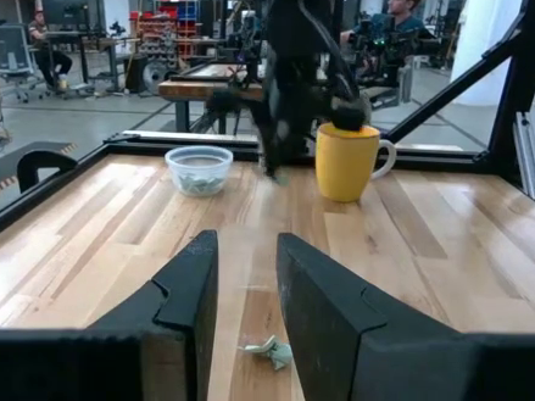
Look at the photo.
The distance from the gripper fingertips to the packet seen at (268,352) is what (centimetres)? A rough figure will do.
23
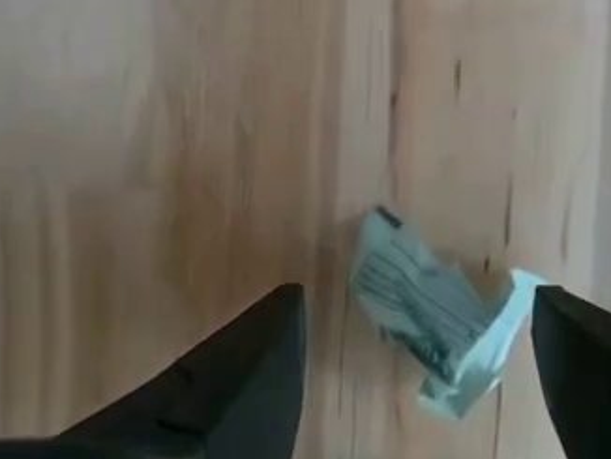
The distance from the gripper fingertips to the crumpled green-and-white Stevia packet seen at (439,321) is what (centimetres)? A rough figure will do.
1
